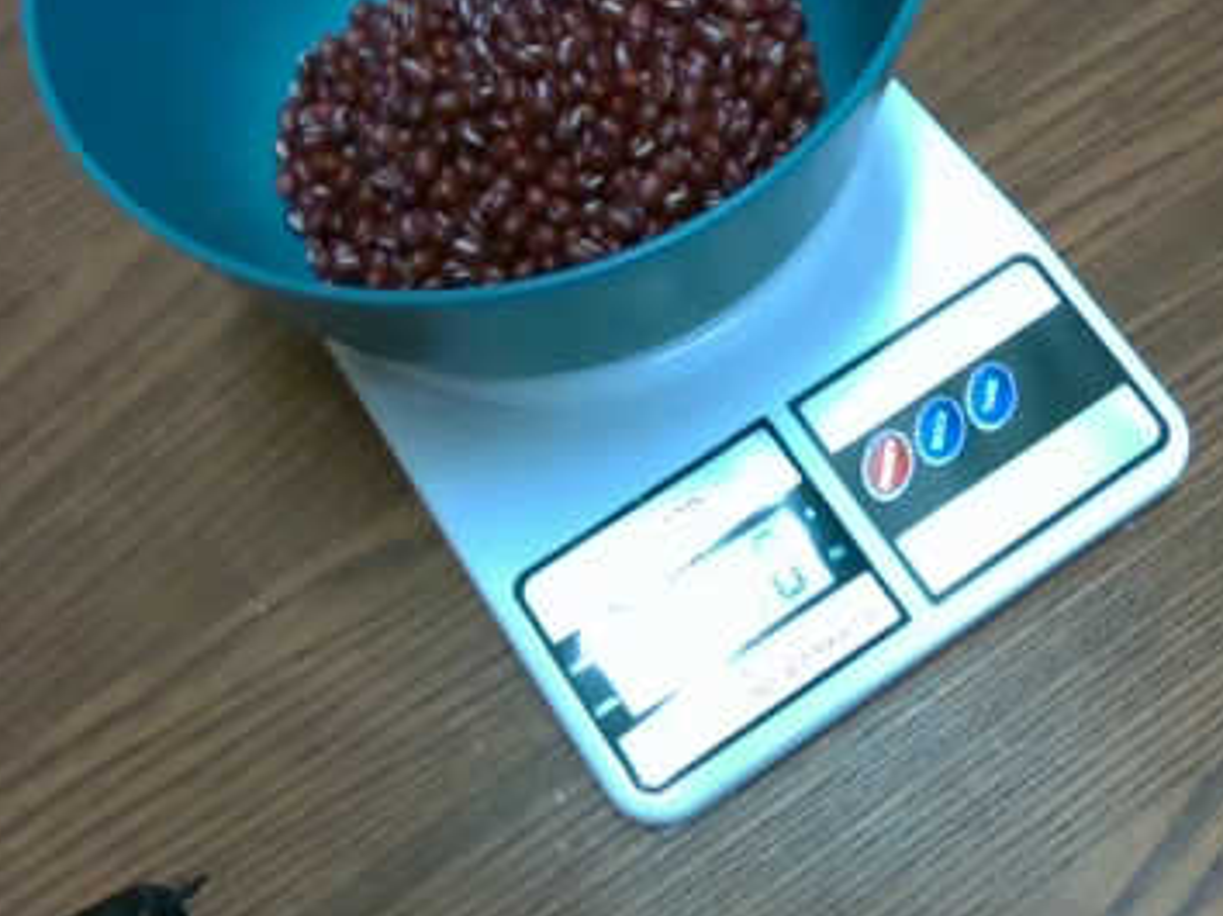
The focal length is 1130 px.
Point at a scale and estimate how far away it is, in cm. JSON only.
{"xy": [741, 513], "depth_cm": 24.8}
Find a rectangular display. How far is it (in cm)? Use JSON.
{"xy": [713, 599], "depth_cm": 24.4}
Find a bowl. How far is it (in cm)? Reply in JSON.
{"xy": [174, 15], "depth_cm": 23.4}
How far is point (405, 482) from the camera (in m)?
0.277
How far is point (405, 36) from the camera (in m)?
0.258
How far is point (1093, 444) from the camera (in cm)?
25.1
